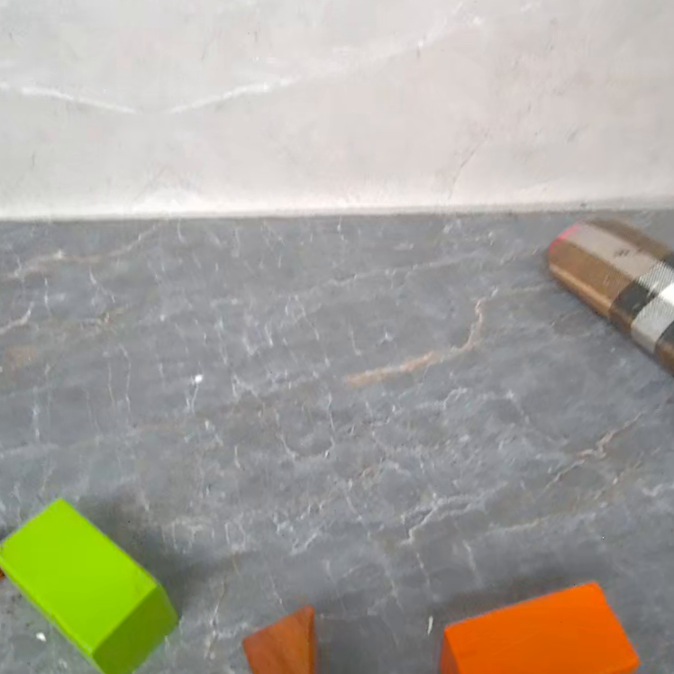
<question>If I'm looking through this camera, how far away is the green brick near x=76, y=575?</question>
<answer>22 centimetres.</answer>
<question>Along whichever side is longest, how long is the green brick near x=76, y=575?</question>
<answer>My estimate is 7 centimetres.</answer>
